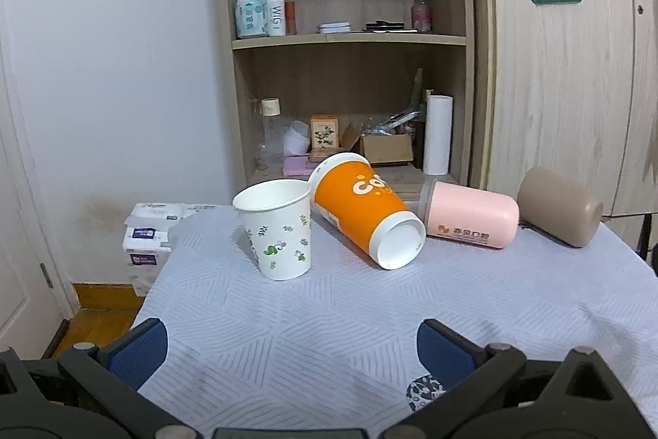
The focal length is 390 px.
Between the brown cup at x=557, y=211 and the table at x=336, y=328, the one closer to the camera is the table.
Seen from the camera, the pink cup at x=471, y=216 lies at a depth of 0.390 meters.
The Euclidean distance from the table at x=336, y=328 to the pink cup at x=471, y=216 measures 0.199 meters.
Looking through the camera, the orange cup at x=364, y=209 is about 0.385 meters away.
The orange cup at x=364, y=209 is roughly 0.070 meters across.
